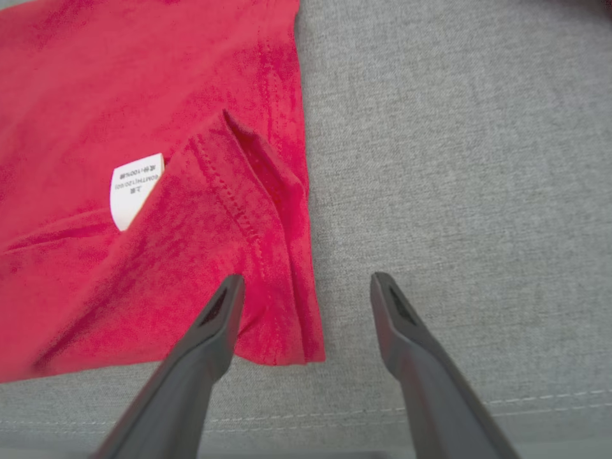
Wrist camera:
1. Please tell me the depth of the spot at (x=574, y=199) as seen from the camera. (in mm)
114 millimetres from the camera.
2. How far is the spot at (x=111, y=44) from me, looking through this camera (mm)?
It's 164 millimetres away.
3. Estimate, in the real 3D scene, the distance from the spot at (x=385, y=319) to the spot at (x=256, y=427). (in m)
About 0.083 metres apart.
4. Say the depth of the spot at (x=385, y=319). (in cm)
8.7 centimetres or so.
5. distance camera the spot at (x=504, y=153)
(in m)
About 0.121 metres.
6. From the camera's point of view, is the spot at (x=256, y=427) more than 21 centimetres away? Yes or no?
No
